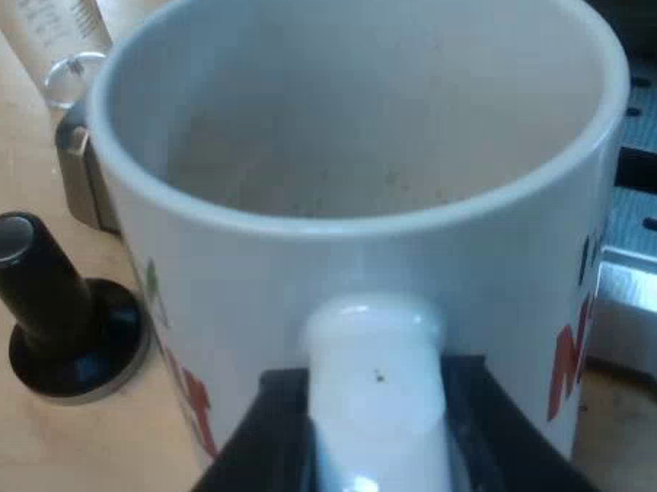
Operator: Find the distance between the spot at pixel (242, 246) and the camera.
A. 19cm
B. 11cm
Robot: B
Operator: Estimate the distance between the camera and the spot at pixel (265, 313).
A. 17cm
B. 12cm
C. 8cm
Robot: B
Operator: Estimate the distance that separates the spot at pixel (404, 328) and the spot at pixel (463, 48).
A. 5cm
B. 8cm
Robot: B
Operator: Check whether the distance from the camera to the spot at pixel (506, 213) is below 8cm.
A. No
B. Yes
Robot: A
